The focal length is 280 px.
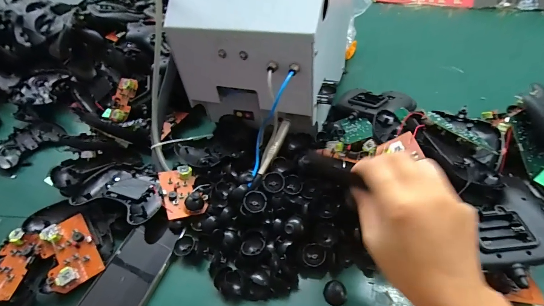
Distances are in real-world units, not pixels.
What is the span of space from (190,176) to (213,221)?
0.098 metres

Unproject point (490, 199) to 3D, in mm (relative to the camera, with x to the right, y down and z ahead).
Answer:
(263, 56, 337)

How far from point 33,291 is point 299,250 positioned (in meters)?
0.334

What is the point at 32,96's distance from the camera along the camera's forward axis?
646 millimetres

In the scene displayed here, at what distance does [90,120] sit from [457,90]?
71.2 centimetres

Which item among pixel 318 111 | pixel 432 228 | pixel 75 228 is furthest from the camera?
pixel 318 111

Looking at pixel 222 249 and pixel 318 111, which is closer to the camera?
pixel 222 249

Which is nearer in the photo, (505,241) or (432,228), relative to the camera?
(432,228)

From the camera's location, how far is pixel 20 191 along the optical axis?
511 mm

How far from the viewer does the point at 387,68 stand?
2.233ft

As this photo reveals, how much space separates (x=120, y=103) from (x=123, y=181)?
0.735 feet

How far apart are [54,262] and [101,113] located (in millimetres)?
346

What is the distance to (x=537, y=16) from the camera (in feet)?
2.491

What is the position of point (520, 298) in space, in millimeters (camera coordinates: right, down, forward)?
(262, 153, 295)

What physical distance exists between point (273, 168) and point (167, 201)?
15.7 cm

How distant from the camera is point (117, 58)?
60.5 centimetres

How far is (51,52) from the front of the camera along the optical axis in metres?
0.742

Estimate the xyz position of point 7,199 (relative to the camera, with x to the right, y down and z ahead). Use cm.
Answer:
(-48.6, 8.6, 51.5)

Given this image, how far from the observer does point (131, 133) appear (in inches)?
20.68

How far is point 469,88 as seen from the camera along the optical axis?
1.890 feet

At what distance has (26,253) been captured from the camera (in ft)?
1.233

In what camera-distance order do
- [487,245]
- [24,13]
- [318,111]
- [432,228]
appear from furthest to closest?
1. [24,13]
2. [318,111]
3. [487,245]
4. [432,228]

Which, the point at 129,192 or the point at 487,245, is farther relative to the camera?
the point at 129,192
